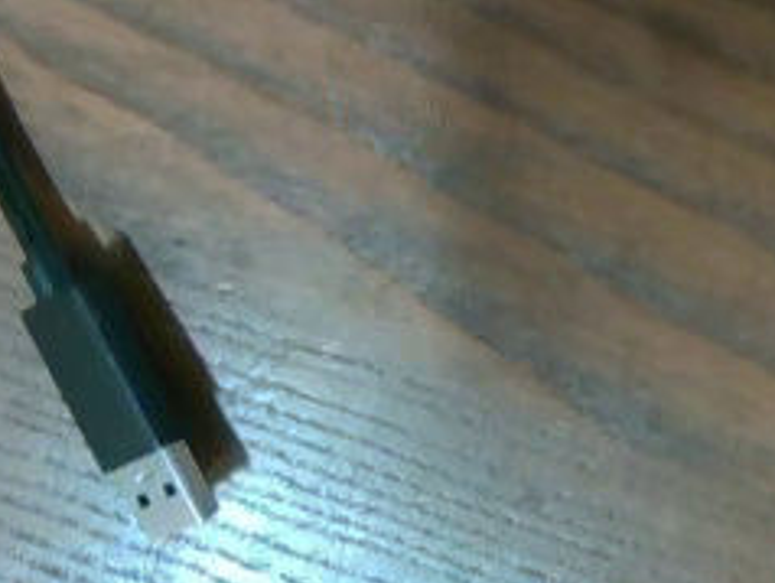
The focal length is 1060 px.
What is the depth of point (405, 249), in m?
0.161
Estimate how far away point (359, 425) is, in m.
0.165
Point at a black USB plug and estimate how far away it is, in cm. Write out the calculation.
Position in the image: (109, 333)
Endpoints: (71, 264), (205, 517)
Size in pixels = √((205 − 71)² + (517 − 264)²) = 286 px
True size ≈ 4.3 cm
Distance from the camera = focal length × true size / size in pixels = 1060 × 4.3 / 286 = 15.9 cm
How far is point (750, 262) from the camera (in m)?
0.163
